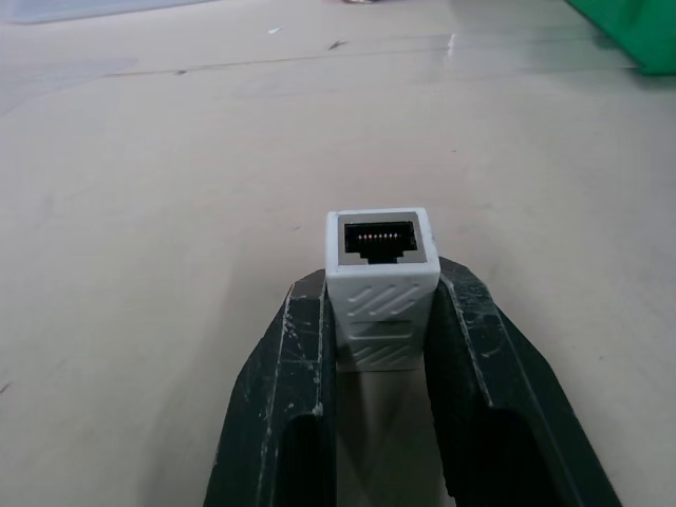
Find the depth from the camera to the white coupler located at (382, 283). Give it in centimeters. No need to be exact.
About 8 cm
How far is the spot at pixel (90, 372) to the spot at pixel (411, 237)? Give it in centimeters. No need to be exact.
About 8 cm
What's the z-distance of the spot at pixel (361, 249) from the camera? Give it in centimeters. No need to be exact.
About 8 cm
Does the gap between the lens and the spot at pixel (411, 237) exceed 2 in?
Yes
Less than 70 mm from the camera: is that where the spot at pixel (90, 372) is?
No
